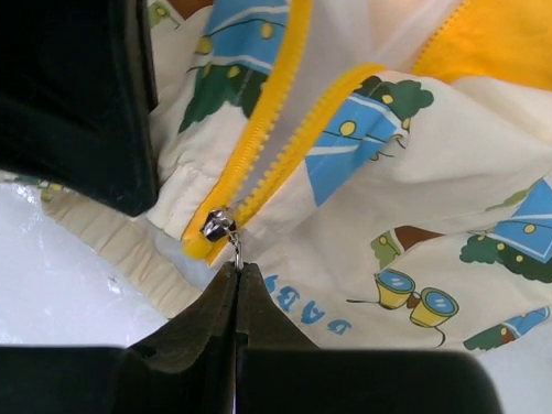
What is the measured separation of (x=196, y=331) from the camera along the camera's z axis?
0.085 m

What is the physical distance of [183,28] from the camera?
0.639 feet

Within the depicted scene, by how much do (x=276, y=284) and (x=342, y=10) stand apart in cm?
15.3

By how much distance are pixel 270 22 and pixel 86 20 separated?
6.4 cm

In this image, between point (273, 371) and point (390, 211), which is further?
point (390, 211)

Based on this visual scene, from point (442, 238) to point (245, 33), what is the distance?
148 mm

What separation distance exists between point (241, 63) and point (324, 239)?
10.3 cm

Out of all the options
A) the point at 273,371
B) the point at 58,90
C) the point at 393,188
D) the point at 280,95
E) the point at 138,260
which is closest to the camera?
the point at 273,371

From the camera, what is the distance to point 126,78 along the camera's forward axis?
0.098 meters

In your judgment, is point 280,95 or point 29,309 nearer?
point 280,95

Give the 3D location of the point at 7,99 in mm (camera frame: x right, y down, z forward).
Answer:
(-62, -25, 97)

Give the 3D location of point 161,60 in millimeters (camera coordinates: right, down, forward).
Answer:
(-52, -66, 194)

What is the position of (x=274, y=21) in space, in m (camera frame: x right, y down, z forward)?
(0.000, -0.058, 0.135)

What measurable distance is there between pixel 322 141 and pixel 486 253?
0.133 m

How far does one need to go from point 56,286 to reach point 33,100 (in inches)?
8.20

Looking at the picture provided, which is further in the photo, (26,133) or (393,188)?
(393,188)

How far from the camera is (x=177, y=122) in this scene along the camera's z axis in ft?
0.438

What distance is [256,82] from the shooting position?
13.3cm

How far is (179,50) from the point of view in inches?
7.65

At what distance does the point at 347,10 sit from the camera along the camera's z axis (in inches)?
9.42

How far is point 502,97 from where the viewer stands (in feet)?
0.710

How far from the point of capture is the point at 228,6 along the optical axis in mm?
141

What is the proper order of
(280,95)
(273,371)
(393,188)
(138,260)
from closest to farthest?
(273,371) → (280,95) → (393,188) → (138,260)
